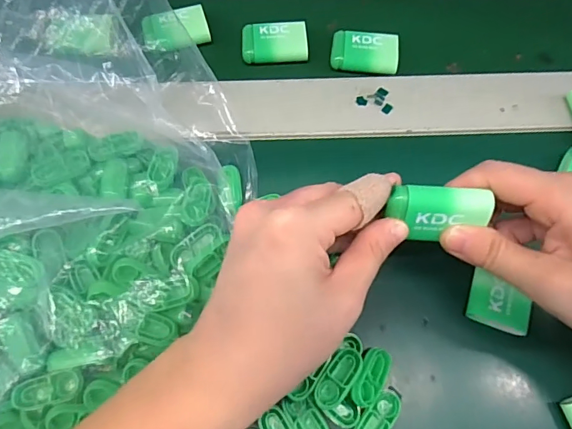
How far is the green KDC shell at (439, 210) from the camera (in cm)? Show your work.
Opposite edges: (383, 210), (492, 216)
Real span ≈ 5.6 cm
Span in pixels = sqrt((492 - 383)^2 + (216 - 210)^2) = 109 px
Focal length ≈ 440 px
Distance = focal length * real span / span in pixels = 440 * 5.6 / 109 = 22.6 cm
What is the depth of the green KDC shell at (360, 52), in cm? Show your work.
Opposite edges: (331, 50), (399, 56)
Real span ≈ 5.3 cm
Span in pixels = sqrt((399 - 331)^2 + (56 - 50)^2) = 68 px
Distance = focal length * real span / span in pixels = 440 * 5.3 / 68 = 34.3 cm
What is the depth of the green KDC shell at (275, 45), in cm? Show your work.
Opposite edges: (241, 44), (308, 41)
Real span ≈ 5.2 cm
Span in pixels = sqrt((308 - 241)^2 + (44 - 41)^2) = 67 px
Distance = focal length * real span / span in pixels = 440 * 5.2 / 67 = 34.1 cm
